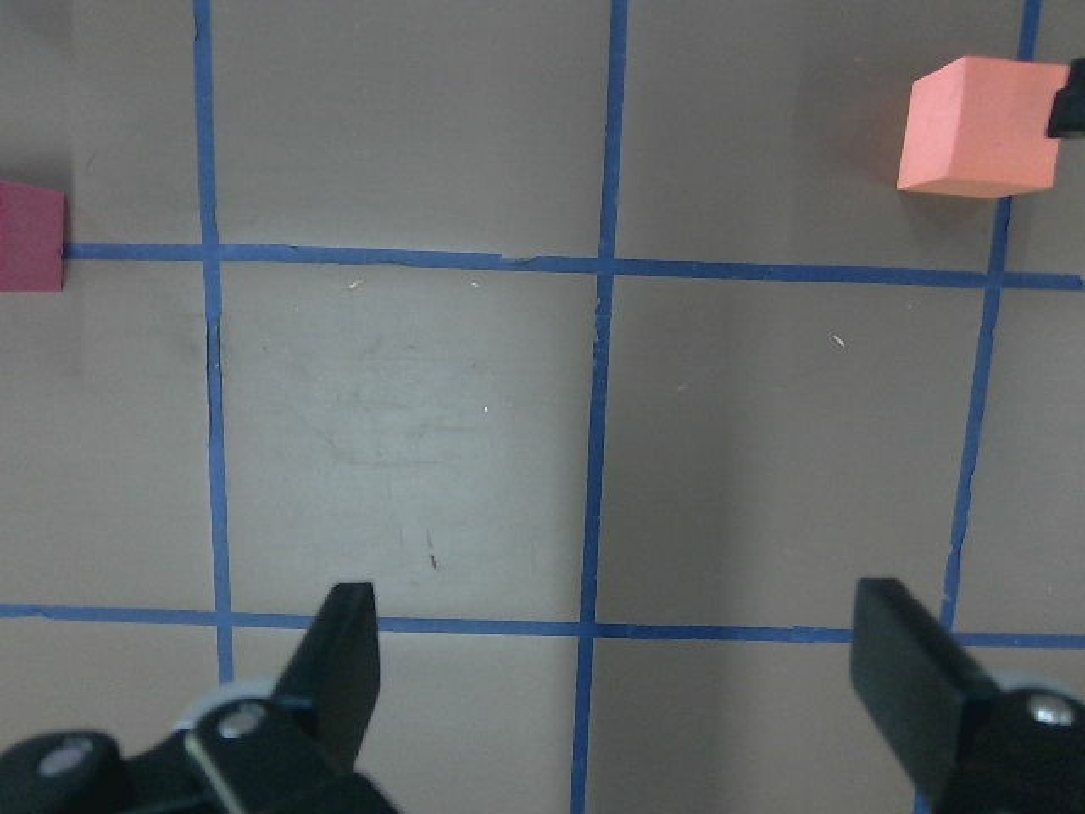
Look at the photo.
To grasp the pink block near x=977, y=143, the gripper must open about 0.073 m.
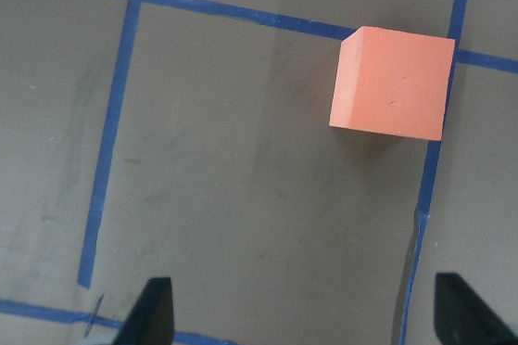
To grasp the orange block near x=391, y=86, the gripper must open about 0.073 m.
